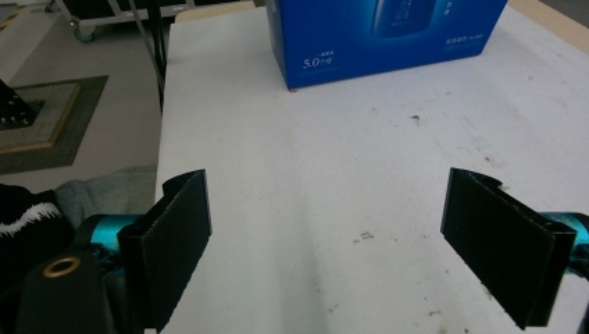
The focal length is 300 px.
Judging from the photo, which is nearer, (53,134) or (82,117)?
(53,134)

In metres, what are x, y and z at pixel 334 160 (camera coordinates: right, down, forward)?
(0.037, -0.005, 0.280)

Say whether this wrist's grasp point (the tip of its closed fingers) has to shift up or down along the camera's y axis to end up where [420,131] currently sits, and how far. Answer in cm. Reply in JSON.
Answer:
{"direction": "up", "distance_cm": 4.1}

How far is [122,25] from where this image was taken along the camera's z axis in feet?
6.266

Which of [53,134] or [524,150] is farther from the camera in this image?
[53,134]

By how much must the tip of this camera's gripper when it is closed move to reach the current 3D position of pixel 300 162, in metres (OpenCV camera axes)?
(-0.003, -0.010, 0.168)

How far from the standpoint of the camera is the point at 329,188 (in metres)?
0.261

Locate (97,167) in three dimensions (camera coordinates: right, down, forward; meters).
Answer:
(-0.764, 0.005, 1.169)

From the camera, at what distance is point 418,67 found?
363mm

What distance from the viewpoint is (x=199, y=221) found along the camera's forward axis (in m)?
0.095

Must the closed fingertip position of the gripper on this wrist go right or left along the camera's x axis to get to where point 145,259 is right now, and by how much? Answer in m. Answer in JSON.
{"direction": "left", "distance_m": 0.040}

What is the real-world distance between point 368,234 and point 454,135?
5.56 inches

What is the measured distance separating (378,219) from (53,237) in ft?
1.136

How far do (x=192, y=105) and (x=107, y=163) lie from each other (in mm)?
1043

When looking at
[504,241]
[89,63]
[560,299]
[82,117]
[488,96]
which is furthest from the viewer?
[89,63]

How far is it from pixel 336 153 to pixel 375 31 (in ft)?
0.457

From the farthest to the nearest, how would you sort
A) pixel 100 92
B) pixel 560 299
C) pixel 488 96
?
pixel 100 92
pixel 488 96
pixel 560 299

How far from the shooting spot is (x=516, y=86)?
0.332m

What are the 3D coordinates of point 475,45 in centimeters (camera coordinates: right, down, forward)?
(21.6, -14.4, 35.7)

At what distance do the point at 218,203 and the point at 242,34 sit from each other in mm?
290

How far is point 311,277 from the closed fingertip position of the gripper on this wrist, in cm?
12.5

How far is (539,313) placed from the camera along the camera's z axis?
0.067m

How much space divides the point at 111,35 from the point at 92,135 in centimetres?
90.7

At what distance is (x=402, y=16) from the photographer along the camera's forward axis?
30.7 cm

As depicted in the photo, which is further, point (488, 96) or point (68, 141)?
point (68, 141)

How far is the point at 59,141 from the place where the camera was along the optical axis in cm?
127.0

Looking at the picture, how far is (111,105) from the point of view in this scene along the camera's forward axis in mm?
1409
